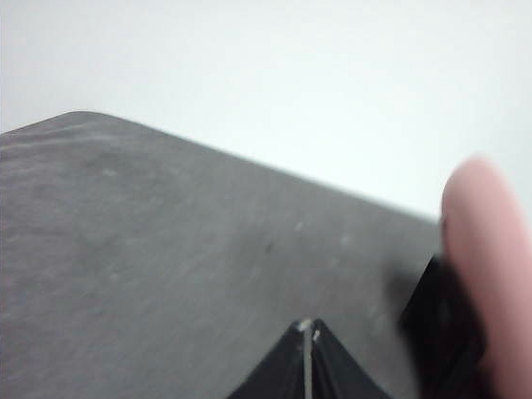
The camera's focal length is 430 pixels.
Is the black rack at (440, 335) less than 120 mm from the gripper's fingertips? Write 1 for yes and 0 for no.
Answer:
0
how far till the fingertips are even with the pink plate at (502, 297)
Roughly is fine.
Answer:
0.14 m
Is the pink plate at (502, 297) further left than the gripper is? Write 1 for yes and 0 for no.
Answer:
0
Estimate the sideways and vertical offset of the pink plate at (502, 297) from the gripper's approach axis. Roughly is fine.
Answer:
0.12 m to the right, 0.06 m down
